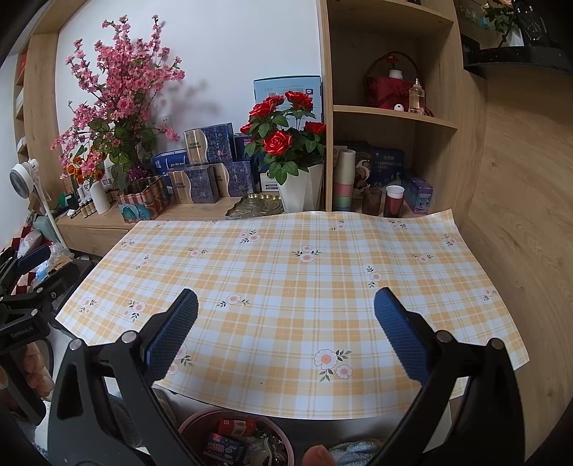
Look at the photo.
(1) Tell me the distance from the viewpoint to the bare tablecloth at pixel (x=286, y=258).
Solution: approx. 55.1 cm
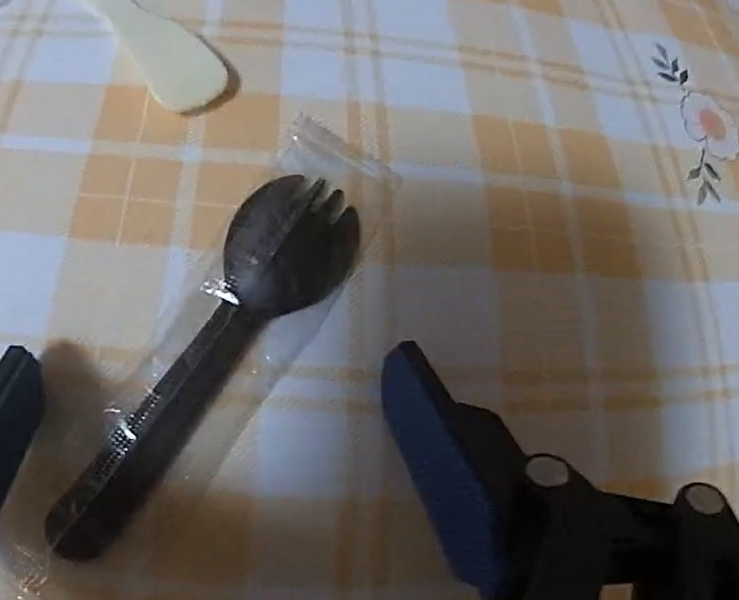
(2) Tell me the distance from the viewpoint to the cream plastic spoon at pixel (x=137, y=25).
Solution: approx. 15.2 cm
